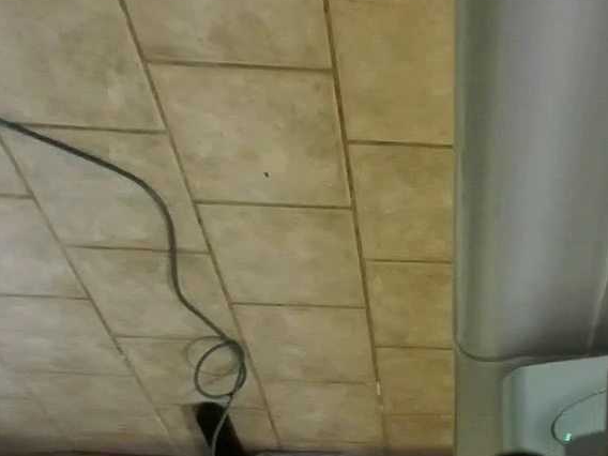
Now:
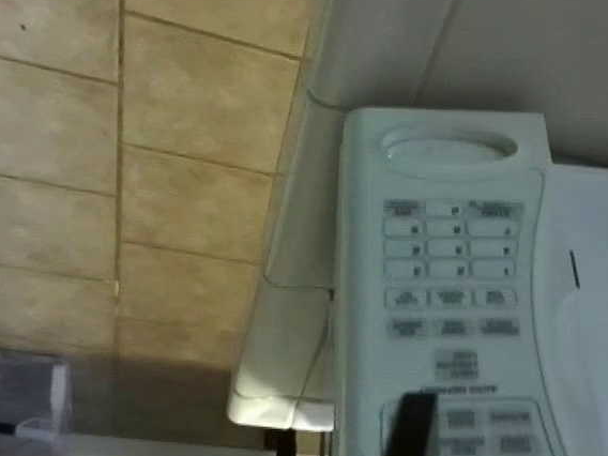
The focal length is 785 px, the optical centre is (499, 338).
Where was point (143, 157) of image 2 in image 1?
[384, 269]
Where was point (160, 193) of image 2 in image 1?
[402, 298]
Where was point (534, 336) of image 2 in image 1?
out of view
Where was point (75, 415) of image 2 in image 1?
out of view
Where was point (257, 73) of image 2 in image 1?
hidden
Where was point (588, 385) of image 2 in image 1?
out of view
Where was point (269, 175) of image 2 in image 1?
hidden
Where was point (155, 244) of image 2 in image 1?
[405, 344]
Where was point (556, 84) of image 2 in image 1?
out of view
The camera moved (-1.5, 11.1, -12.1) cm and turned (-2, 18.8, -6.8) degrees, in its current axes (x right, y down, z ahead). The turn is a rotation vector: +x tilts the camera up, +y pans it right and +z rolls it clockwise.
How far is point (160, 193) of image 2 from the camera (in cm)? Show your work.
Match in image 1: (402, 298)
Lens distortion: small
With the camera's turn undone = (402, 298) rotated by (2, -18.8, 6.8) degrees = (127, 236)
Disparity in y = 236 - 193 = 43 px
Pixels from centre = 236 - 338 = -102 px
Depth = (focal length · move down - pixels from centre · move ahead) / disparity = (785 · 11.1 - (-102) · (-12.1)) / 43 = (8713.5 - 1234.2) / 43 = 7479.3 / 43 = 173.9 cm
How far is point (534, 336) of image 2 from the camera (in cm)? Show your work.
Match in image 1: out of view, so can't triangulate
Estimated depth ≈ 33.1 cm
